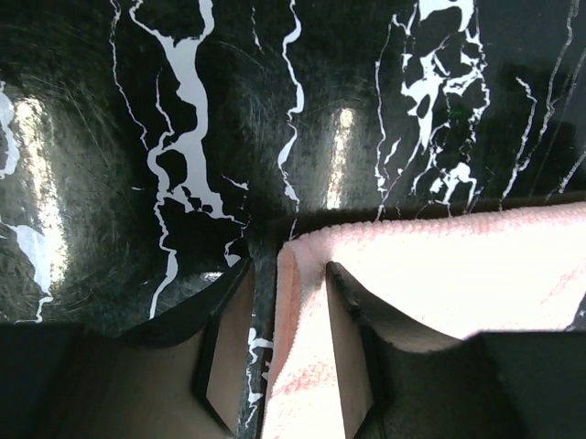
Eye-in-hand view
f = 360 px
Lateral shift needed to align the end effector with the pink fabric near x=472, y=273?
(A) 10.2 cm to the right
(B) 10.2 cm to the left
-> A
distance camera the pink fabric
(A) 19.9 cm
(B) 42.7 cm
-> A
